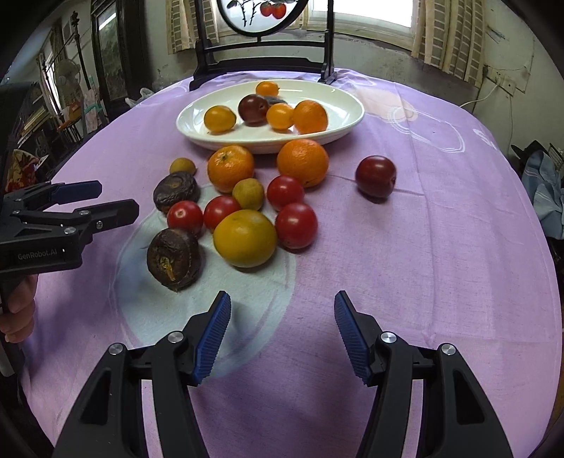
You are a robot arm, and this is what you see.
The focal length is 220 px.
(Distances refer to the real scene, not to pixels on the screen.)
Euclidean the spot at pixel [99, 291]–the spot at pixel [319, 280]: 19 cm.
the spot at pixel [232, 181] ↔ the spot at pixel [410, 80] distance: 109 cm.
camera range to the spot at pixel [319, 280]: 14 cm.
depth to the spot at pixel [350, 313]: 9 cm.
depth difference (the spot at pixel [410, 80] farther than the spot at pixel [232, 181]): 52 cm.
